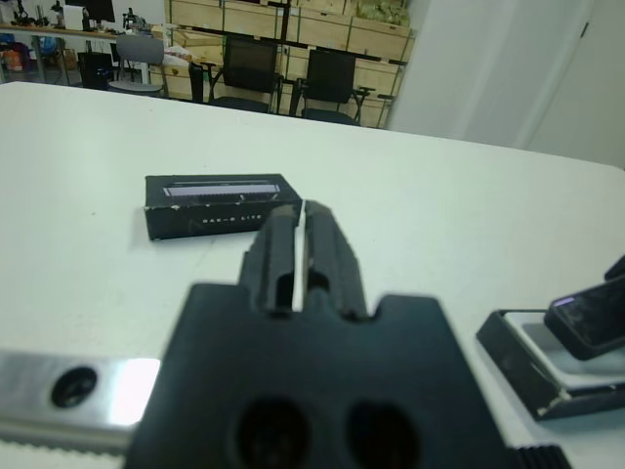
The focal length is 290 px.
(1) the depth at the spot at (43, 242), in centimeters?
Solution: 17.7 cm
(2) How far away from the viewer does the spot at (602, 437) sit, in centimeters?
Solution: 12.2 cm
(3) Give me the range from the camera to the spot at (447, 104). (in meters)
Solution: 2.248 m
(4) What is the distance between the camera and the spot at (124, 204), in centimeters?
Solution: 22.6 cm
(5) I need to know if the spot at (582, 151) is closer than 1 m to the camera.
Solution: no
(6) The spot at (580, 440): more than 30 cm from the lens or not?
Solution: no
